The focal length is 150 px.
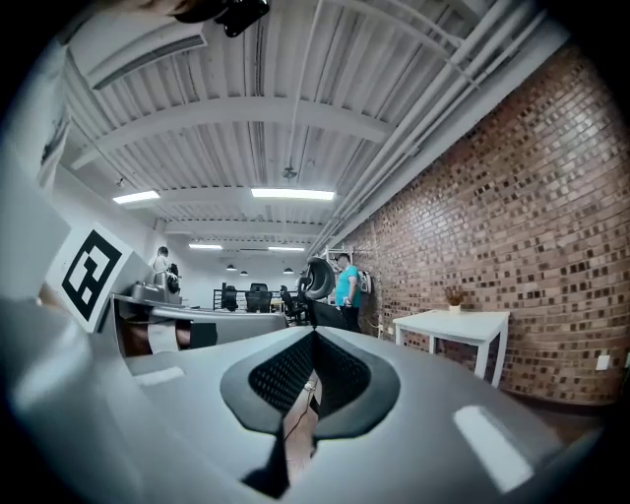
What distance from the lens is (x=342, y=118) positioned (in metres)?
1.193

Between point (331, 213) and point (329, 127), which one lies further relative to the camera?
point (331, 213)

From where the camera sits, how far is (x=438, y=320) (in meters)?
0.948

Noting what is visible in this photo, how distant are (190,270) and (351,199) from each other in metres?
5.128

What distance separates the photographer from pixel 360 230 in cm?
301.8

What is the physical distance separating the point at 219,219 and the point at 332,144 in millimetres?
3728

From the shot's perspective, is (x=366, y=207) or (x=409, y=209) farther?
(x=366, y=207)

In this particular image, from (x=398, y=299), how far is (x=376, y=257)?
822 mm

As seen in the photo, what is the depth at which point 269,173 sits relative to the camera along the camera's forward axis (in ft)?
7.593

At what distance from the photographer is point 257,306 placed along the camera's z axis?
104.33 inches

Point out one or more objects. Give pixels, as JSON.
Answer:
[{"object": "table", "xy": [453, 321]}]

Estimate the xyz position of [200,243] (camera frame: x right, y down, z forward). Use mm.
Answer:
(-3682, -328, 3979)

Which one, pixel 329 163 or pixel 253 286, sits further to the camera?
pixel 253 286

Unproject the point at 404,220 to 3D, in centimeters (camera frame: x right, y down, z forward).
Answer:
(118.1, -46.2, 182.4)

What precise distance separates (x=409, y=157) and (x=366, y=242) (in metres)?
1.635

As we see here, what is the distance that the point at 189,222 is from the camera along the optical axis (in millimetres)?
3644

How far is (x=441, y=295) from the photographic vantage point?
4.082ft

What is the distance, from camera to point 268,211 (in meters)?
3.605
